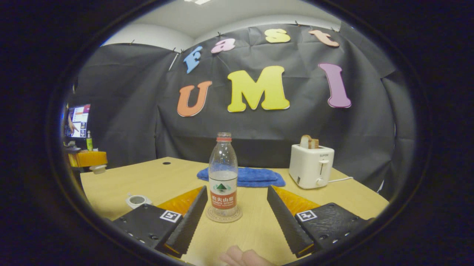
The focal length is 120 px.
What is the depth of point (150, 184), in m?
0.347
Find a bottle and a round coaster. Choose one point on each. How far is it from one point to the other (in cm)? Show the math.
Bottle: pixel (223, 169), depth ≈ 21.2 cm
Round coaster: pixel (213, 216), depth ≈ 21.7 cm
Offset across the image ≈ 15.2 cm
Depth offset = 21.7 − 21.2 = 0.5 cm
Distance = √(offset across the image² + depth offset²) = √(15.2² + 0.5²) = 15.2 cm
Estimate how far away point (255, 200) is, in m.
0.307
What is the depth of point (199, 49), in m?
0.901
